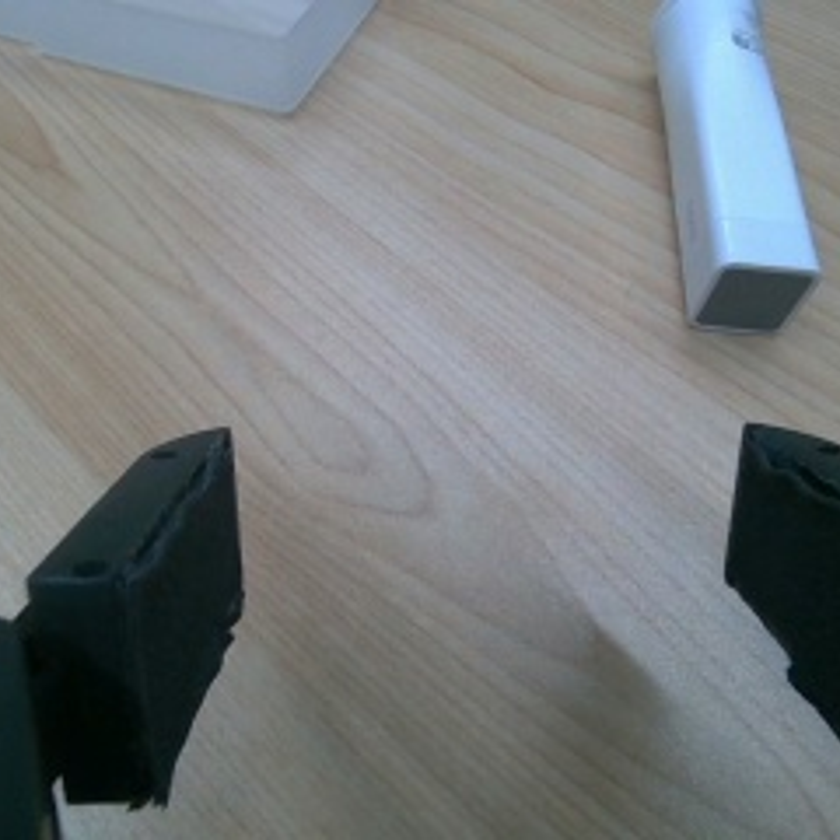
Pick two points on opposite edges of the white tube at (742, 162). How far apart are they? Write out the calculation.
True size ≈ 2.3 cm
Edges: (673, 171), (791, 157)
Size in the image = √((791 - 673)² + (171 - 157)²) = 119 px
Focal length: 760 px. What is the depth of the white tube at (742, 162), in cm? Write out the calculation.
Depth = focal length · true size / size in the image = 760 · 2.3 / 119 = 14.7 cm
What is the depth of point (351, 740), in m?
0.111
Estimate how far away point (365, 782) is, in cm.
10.8
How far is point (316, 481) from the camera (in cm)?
13.2
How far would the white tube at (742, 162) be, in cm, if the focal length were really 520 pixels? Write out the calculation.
Depth = focal length · true size / size in the image = 520 · 2.3 / 119 = 10.1 cm
